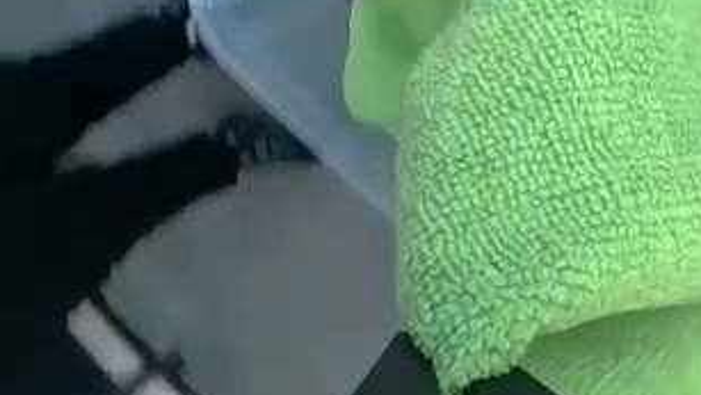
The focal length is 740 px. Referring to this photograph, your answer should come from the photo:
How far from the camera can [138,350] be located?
2.03 metres

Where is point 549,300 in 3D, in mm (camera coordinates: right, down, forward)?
(26, 14, 97)

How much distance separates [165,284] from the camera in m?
1.95

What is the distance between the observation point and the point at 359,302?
170.6 centimetres

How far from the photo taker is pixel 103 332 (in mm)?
2014

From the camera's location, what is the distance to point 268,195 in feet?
5.55

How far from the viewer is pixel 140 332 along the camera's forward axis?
2.08 meters

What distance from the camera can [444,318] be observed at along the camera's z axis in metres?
0.10

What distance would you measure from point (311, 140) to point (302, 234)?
4.552ft

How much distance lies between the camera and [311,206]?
165.5 centimetres

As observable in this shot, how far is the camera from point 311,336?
181.6cm

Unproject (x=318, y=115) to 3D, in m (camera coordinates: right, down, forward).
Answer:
(-0.013, -0.034, 0.309)

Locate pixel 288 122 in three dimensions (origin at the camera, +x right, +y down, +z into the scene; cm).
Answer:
(-2.5, -3.1, 31.3)
